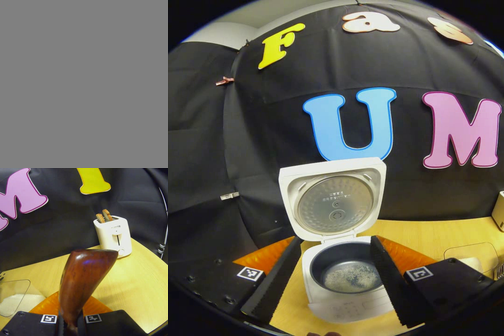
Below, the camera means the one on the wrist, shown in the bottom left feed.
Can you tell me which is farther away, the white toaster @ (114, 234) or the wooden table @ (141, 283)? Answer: It's the white toaster.
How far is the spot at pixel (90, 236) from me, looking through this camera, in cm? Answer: Close to 51.1 centimetres.
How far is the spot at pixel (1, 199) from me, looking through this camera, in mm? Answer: Maybe 238 millimetres.
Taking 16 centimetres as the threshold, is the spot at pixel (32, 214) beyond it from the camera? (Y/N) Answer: Y
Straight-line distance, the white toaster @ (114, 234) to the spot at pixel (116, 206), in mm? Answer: 244 millimetres or so.
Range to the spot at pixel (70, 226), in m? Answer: 0.448 metres, roughly.
